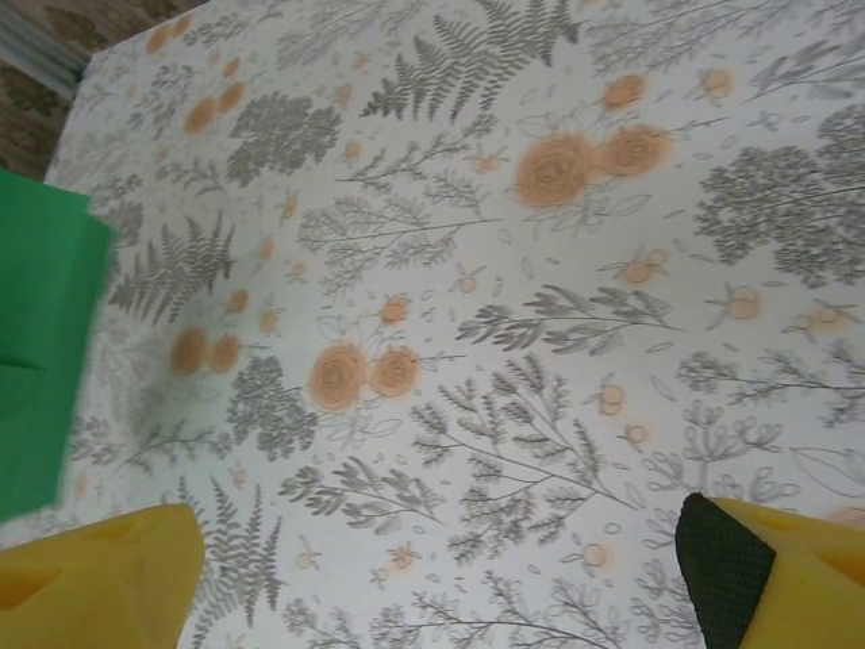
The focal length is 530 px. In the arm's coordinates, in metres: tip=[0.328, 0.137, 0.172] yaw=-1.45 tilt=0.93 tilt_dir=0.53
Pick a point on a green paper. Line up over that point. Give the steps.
Green paper: at (52, 244)
Where the gripper would land: (618, 528)
Offset right in the picture ≈ -0.222 m
Offset up in the picture ≈ 0.135 m
Picture right, in the arm's axes = (cos(yaw), sin(yaw)) = (cos(-1.45), sin(-1.45)) = (0.121, -0.993)
Picture up, in the arm's axes = (-sin(yaw), cos(yaw)) = (0.993, 0.121)
Move = offset right · picture right + offset up · picture up = -0.222 · (0.121, -0.993) + 0.135 · (0.993, 0.121) = (0.107, 0.237) m
Goal = tip + move = (0.328, 0.137) + (0.107, 0.237) = (0.435, 0.374) m
Length of the move = √(0.107² + 0.237²) = 0.260 m
Already lined up (within 0.02 m)? 0.260 ≥ 0.02, so no
